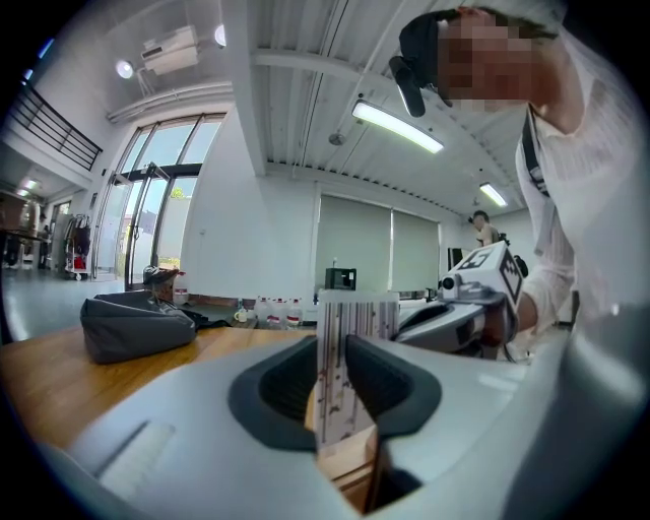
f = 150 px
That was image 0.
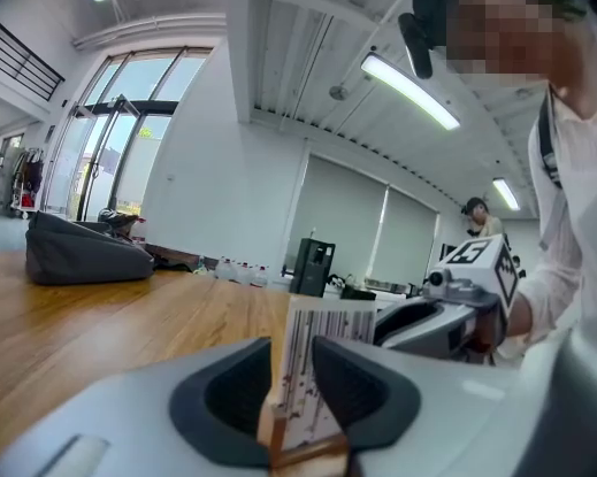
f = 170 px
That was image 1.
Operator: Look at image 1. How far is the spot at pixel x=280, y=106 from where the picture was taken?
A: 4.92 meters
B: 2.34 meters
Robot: B
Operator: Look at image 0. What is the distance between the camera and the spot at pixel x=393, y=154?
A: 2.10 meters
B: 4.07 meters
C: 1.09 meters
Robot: A
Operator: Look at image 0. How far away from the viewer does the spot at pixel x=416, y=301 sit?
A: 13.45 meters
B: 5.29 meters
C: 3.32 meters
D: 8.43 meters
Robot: C
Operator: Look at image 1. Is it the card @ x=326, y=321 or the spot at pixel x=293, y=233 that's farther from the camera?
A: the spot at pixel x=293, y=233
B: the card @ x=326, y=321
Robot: A
